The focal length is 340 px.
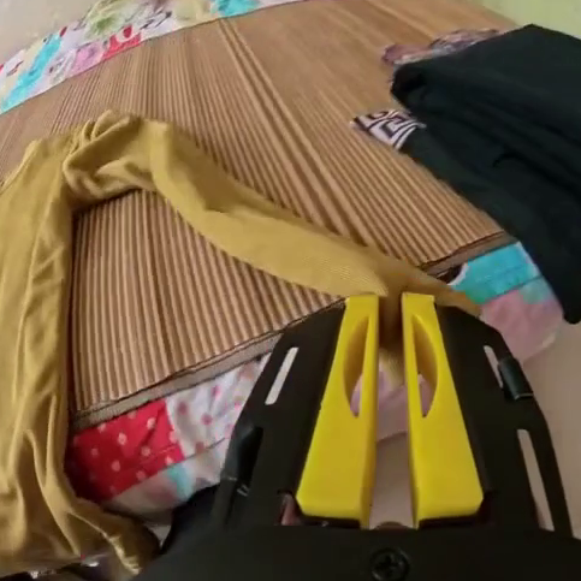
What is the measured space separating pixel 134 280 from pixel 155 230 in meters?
0.07

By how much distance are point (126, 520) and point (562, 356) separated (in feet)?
4.13

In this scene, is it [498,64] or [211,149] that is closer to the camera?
[498,64]

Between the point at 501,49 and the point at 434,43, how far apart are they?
0.27 m

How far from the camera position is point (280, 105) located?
0.48 meters

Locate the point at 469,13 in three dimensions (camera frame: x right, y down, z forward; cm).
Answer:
(42.5, -78.1, 66.1)

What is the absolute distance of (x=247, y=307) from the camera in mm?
312

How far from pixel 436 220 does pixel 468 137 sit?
111mm

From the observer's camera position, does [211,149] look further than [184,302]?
Yes

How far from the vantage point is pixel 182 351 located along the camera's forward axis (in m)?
0.30

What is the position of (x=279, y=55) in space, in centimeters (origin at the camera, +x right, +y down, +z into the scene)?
(-4.8, -45.2, 58.3)

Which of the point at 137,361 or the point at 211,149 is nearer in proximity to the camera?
the point at 137,361

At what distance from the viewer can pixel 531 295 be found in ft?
0.92

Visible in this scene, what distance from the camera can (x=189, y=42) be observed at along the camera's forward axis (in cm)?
69.8

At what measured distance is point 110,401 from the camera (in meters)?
0.28

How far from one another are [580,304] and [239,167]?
421 mm

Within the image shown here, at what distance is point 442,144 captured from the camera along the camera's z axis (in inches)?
13.93

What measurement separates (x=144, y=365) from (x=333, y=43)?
66.6 centimetres

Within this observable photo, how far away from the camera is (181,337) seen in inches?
12.16

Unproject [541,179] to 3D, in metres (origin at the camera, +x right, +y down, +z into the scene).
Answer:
(0.254, -0.123, 0.276)

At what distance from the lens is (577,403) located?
79.8 centimetres
